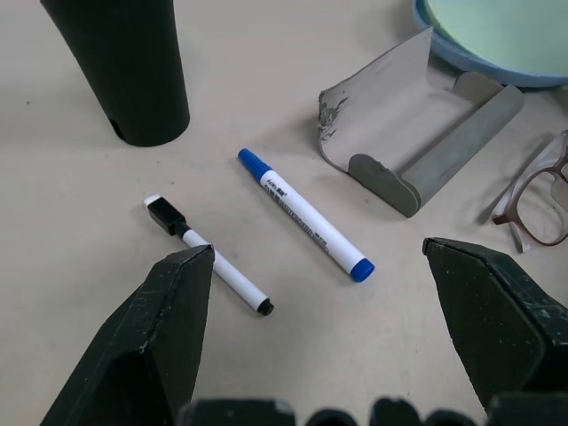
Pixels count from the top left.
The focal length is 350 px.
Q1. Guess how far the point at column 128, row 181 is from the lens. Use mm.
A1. 227 mm or so.

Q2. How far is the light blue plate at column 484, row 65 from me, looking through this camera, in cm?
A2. Close to 30.2 cm.

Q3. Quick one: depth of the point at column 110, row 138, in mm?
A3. Close to 247 mm.

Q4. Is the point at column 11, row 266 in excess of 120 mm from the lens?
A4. Yes.

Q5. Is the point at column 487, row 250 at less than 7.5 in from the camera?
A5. Yes.

